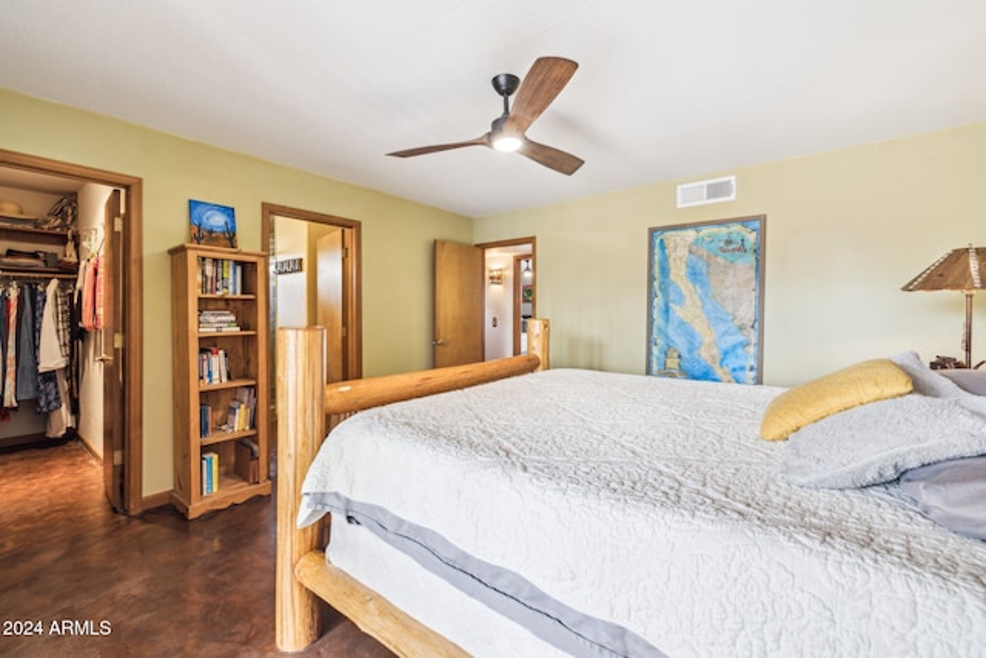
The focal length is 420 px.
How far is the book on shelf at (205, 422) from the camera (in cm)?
271.1
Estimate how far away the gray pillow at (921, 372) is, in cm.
127.2
